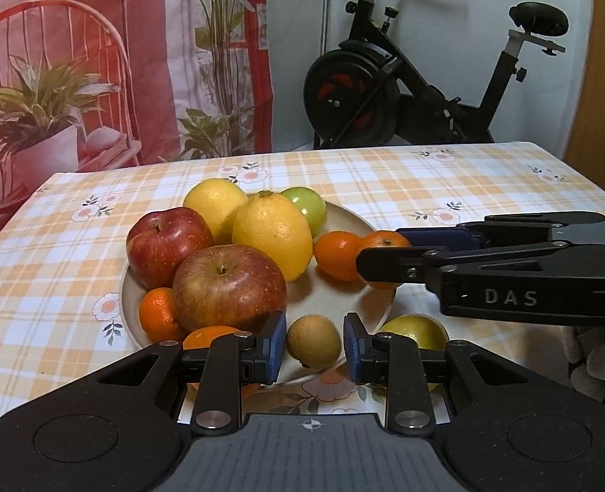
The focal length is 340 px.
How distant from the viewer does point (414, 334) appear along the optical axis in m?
0.164

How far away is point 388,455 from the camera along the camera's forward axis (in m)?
0.050

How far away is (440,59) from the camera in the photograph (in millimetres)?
1208

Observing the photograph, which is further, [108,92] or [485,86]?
[485,86]

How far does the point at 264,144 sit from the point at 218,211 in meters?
0.867

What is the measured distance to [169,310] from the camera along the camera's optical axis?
0.190 meters

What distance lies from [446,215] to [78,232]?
39.6 centimetres

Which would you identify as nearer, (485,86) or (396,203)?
(396,203)

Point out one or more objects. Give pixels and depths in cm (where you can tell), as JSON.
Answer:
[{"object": "exercise bike", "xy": [410, 83], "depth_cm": 111.4}, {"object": "small orange", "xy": [159, 313], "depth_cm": 18.8}, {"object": "large red apple", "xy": [228, 286], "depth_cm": 16.9}, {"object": "small brown kiwi", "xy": [313, 340], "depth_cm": 14.8}, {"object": "yellow-green fruit", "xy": [415, 332]}, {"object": "checked floral tablecloth", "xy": [477, 177], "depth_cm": 39.2}]

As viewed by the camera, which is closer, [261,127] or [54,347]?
[54,347]

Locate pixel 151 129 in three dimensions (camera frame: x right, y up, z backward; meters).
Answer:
(-0.336, 0.256, -0.665)

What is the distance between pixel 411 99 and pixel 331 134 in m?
0.426

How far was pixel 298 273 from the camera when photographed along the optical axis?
0.749 feet

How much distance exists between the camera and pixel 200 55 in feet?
2.301

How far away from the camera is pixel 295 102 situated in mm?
1525

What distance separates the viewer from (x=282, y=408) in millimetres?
176

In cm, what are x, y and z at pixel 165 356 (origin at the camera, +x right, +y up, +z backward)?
(-4.0, -3.3, -9.0)

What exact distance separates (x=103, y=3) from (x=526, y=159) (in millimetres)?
799
